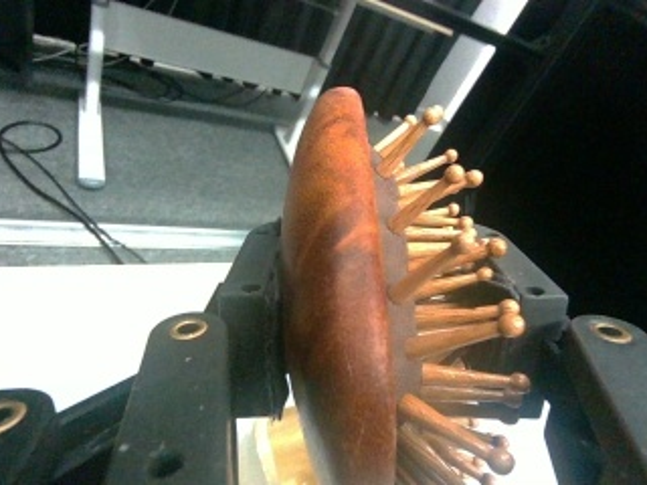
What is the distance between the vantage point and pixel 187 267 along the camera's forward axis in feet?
1.324

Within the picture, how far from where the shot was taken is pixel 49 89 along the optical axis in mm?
1498

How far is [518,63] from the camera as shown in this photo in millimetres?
1257

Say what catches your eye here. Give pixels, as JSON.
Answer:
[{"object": "hairbrush", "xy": [348, 304]}]

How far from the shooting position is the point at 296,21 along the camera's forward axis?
1.593 m

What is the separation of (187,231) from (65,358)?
101.3 centimetres

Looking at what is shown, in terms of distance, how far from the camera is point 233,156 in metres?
1.629

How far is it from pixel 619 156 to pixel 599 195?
0.108 meters

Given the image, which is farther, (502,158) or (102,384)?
(502,158)

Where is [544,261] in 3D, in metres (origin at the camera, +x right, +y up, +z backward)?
(0.658, -0.057, -1.285)

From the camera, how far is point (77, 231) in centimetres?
113.5

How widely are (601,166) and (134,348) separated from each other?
4.113 ft

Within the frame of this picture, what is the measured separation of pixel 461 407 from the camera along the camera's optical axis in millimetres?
81

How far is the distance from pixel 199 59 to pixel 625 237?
4.597 ft

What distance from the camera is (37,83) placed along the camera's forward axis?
1.495 meters

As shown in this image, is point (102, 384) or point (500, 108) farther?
point (500, 108)

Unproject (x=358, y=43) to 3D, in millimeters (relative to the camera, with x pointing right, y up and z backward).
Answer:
(168, 937, -2048)

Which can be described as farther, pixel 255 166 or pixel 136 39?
pixel 255 166
